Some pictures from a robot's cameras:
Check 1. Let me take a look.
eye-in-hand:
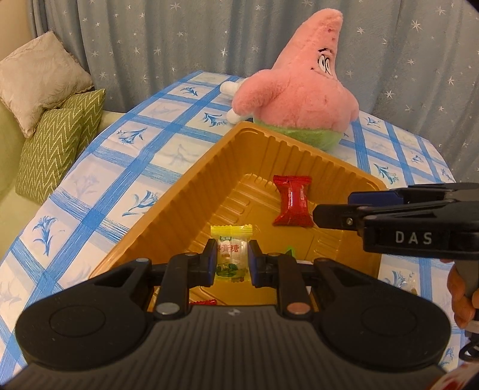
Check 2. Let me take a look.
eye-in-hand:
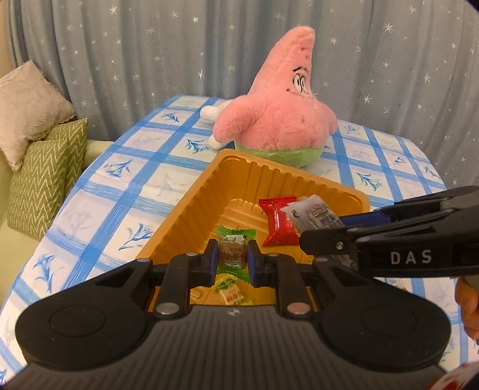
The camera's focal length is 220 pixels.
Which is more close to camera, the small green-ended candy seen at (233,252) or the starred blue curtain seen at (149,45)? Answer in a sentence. Measured from the camera, the closer of the small green-ended candy seen at (233,252) and the starred blue curtain seen at (149,45) is the small green-ended candy.
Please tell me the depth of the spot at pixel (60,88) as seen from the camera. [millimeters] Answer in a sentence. The distance from the camera to the spot at pixel (60,88) is 731 mm.
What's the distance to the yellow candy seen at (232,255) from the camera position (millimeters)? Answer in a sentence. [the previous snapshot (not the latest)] From where the picture was taken, the yellow candy seen at (232,255) is about 146 mm away.
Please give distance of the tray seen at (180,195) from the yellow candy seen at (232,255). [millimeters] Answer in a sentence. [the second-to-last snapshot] The vector from the tray seen at (180,195) to the yellow candy seen at (232,255) has a length of 91 mm.
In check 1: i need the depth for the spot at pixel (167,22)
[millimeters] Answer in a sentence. The depth of the spot at pixel (167,22) is 555 mm.
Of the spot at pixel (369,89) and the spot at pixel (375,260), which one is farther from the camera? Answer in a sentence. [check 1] Comparing the spot at pixel (369,89) and the spot at pixel (375,260), the more distant object is the spot at pixel (369,89).
